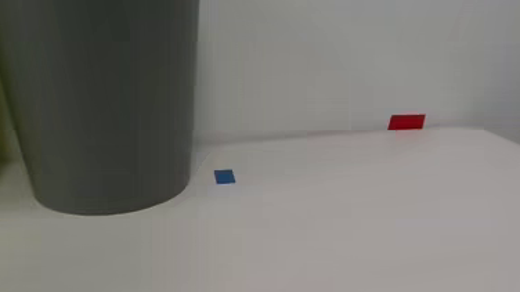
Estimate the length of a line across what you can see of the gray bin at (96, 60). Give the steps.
True size ≈ 16.5 cm
Opposite edges: (0, 71), (193, 67)
Size in the image = sqrt((193 - 0)^2 + (71 - 67)^2) = 193 px
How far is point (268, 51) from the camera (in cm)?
61.1
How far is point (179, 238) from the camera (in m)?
0.438
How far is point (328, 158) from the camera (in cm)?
58.8
